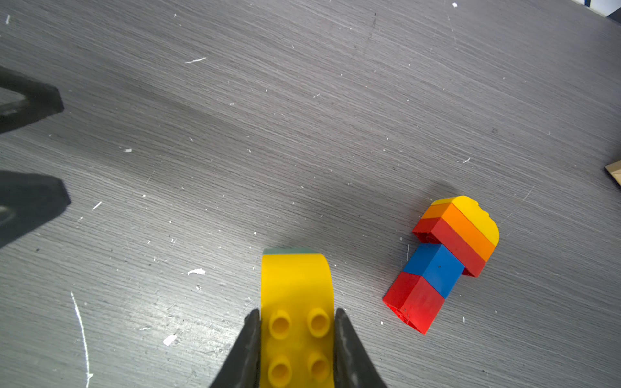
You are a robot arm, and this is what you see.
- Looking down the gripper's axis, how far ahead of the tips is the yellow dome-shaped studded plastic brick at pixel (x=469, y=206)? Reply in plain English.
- Ignoring sideways offset, the yellow dome-shaped studded plastic brick at pixel (x=469, y=206) is ahead of the fingertips along the tool axis by 12.7 cm.
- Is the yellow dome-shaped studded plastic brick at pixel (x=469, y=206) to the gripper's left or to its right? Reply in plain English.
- In this image, the yellow dome-shaped studded plastic brick at pixel (x=469, y=206) sits on the gripper's right.
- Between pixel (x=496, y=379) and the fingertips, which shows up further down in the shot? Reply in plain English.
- Pixel (x=496, y=379) is further down in the shot.
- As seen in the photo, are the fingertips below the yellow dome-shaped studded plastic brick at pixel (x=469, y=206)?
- Yes.
